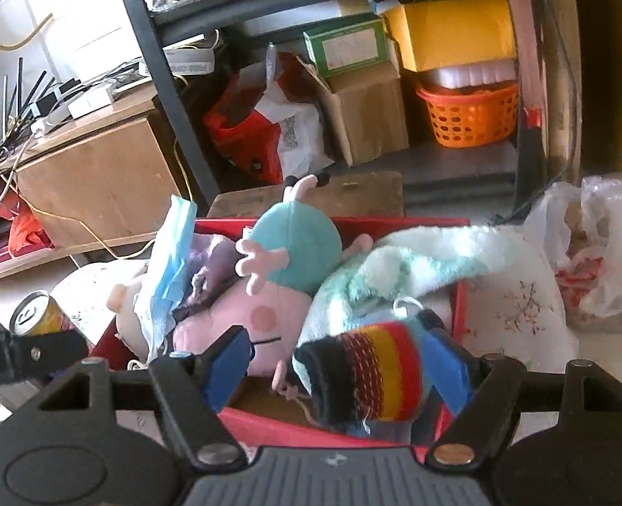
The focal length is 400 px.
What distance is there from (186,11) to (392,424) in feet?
1.820

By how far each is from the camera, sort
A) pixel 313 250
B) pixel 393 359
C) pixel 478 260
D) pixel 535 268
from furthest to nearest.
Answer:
pixel 535 268, pixel 313 250, pixel 478 260, pixel 393 359

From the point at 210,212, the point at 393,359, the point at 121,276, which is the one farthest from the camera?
the point at 210,212

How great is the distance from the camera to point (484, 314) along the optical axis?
30.4 centimetres

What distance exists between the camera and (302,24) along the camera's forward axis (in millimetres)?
813

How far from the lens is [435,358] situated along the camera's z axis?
0.118m

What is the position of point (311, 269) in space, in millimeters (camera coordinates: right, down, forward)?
(1, 12, 289)

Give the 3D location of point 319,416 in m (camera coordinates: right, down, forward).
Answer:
(0.004, 0.082, 0.189)

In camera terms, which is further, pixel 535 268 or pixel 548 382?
pixel 535 268

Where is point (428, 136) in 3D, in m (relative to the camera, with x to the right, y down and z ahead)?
(0.226, -0.227, 0.735)

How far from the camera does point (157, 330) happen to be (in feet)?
0.886

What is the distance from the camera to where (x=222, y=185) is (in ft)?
2.292

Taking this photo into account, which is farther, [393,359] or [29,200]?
[29,200]

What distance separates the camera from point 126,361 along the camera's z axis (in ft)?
1.041

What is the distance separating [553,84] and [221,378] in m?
0.618

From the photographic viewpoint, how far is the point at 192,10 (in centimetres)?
47.2

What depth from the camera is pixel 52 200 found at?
2.373ft

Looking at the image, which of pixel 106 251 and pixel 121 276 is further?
pixel 106 251

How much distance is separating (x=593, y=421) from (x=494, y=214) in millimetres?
699

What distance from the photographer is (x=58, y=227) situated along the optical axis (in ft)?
2.554

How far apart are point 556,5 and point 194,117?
1.906ft

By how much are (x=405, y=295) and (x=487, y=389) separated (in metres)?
0.182

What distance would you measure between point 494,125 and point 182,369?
2.391ft
